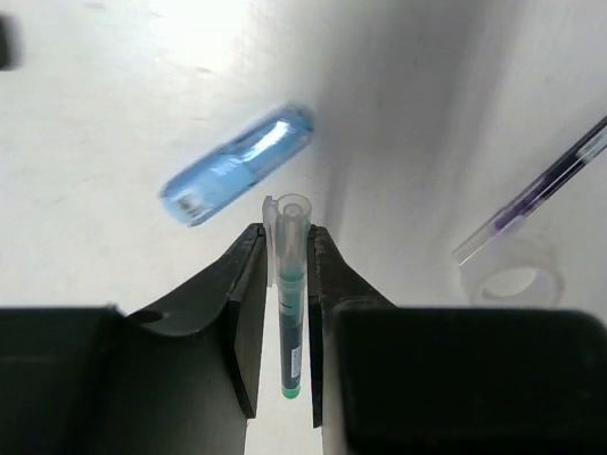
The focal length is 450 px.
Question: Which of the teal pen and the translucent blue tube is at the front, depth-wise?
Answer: the teal pen

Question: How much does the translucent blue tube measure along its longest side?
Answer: 0.087 m

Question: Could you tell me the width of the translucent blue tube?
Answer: 0.025 m

